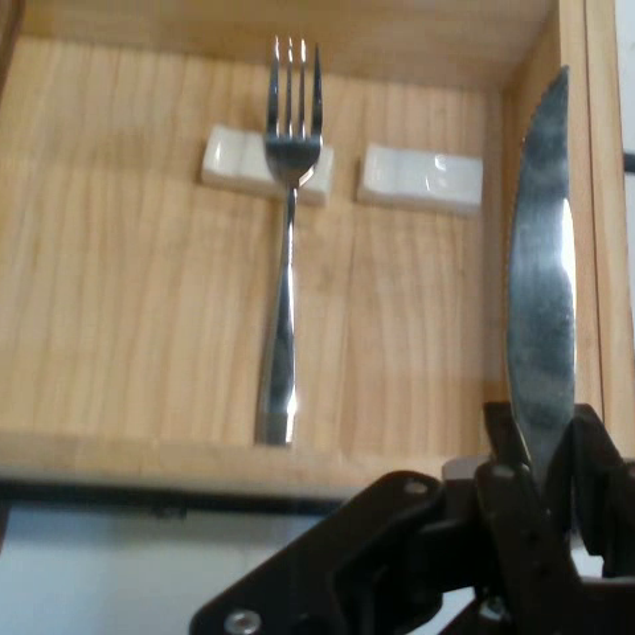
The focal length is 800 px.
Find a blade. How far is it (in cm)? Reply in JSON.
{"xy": [541, 270], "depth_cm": 17.0}
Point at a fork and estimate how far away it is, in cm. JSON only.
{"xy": [291, 148], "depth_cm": 46.6}
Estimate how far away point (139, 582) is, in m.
0.422
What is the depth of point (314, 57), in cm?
50.4
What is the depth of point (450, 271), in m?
0.478
